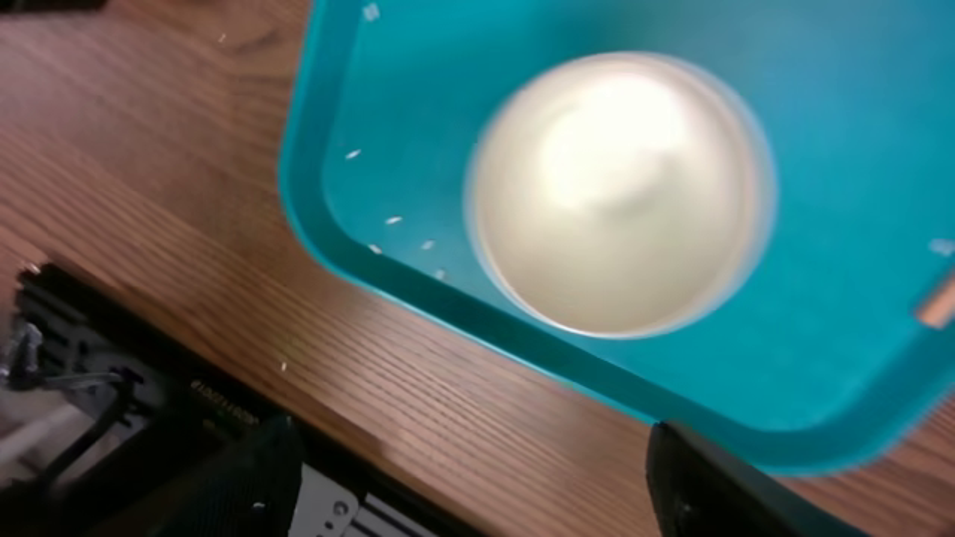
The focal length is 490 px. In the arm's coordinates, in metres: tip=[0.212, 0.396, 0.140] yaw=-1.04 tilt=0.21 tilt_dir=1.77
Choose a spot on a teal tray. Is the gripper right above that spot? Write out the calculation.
Teal tray: pixel (803, 375)
Where the gripper would land: (513, 310)
Error right in the picture ~ 0.125 m
Error up in the picture ~ -0.058 m
Picture right, in the arm's axes = (cos(yaw), sin(yaw)) = (cos(-1.04), sin(-1.04)) = (0.506, -0.862)
Picture up, in the arm's axes = (-sin(yaw), cos(yaw)) = (0.862, 0.506)
Move = error right * picture right + error up * picture up = 0.125 * (0.506, -0.862) + (-0.058) * (0.862, 0.506) = (0.013, -0.137) m
Goal = tip + move = (0.212, 0.396) + (0.013, -0.137) = (0.225, 0.259) m
Distance to move = sqrt(0.013**2 + (-0.137)**2) = 0.138 m
Lined up (within 0.02 m)? 0.138 >= 0.02, so no
